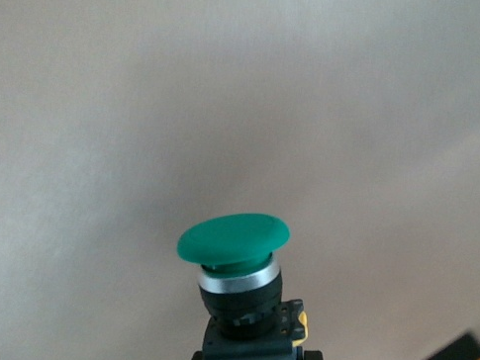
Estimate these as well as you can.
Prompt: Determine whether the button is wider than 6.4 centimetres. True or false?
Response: False

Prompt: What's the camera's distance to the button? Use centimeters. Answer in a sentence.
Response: The camera is separated from the button by 12.4 centimetres.

